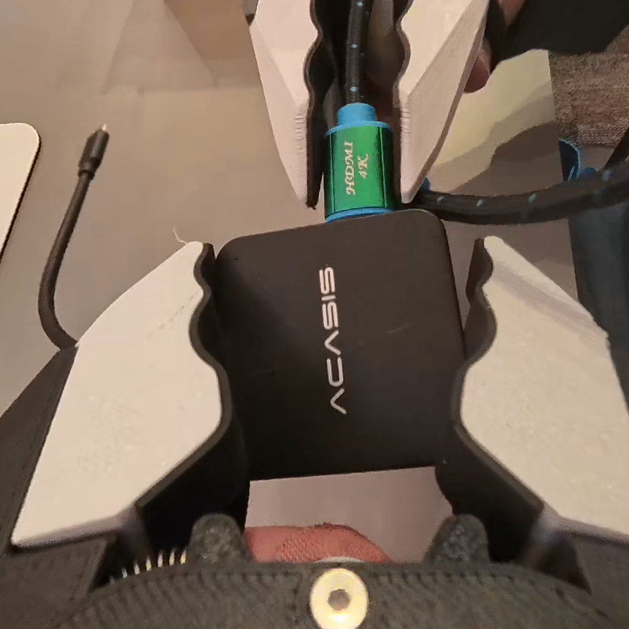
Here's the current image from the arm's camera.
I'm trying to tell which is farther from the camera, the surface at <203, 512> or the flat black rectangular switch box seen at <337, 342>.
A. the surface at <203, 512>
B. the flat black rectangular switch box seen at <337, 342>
B.

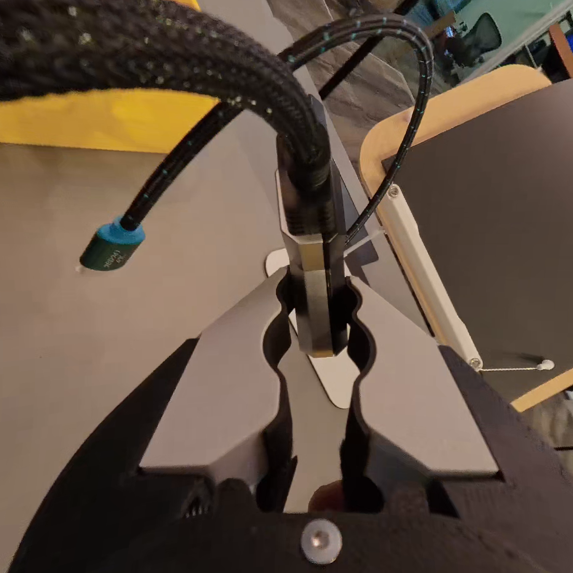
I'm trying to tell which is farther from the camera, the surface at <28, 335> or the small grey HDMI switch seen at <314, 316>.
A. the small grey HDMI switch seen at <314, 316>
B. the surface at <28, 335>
B.

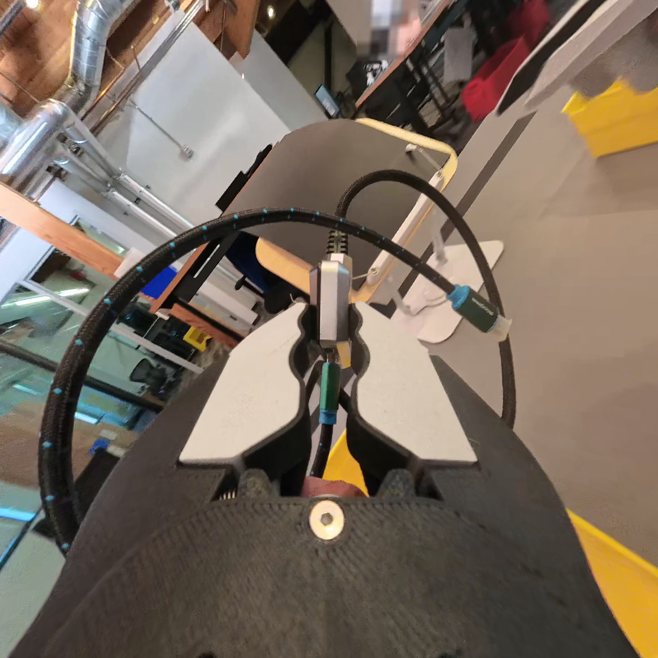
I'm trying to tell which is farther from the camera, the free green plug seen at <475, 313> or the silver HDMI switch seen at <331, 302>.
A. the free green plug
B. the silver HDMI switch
A.

